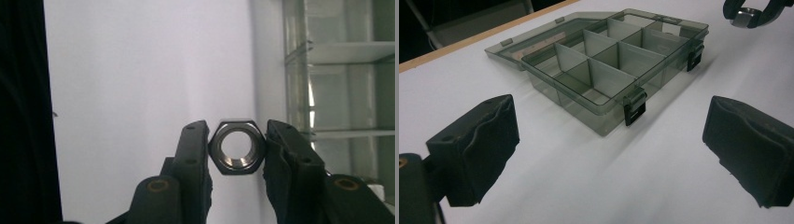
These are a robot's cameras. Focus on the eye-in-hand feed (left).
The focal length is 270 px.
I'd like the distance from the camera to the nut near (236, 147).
The camera is 17.7 centimeters from the nut near (236, 147).
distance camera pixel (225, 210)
17.6 centimeters or so.
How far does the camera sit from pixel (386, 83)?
16.4 centimeters, roughly.
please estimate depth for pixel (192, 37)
Roughly 17.9 centimeters from the viewpoint.
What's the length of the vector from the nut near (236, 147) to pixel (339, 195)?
approx 11.6 centimeters
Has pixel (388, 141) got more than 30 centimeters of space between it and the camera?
Nope.
